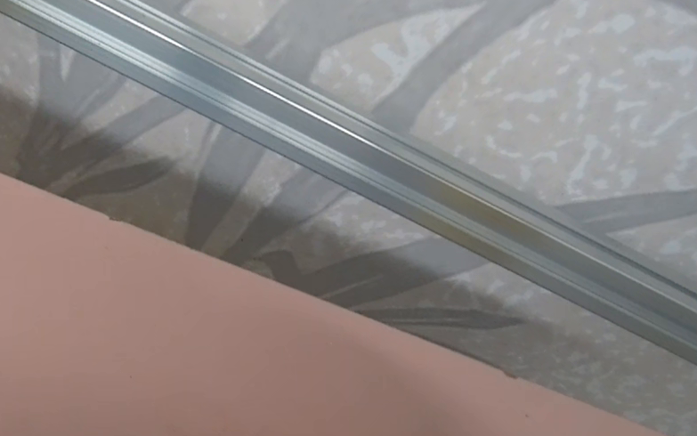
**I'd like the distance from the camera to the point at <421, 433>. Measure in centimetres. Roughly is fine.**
I'd say 19 centimetres.

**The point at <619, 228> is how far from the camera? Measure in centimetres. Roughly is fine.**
I'd say 42 centimetres.

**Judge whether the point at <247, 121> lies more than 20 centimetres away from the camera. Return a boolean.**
True

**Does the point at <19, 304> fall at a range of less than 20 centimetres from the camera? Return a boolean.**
True

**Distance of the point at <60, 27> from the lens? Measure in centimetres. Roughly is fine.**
Roughly 30 centimetres.

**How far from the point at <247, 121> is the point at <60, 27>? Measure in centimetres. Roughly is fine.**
I get 11 centimetres.

